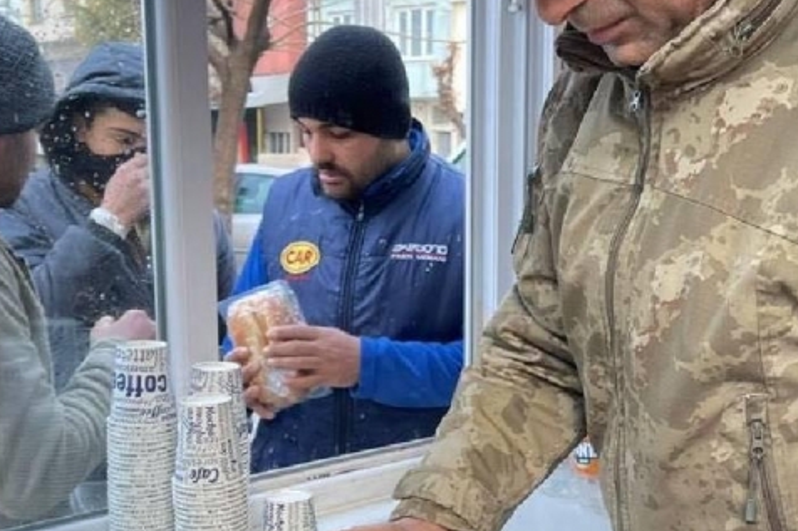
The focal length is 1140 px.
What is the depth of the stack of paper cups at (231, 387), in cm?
120.5
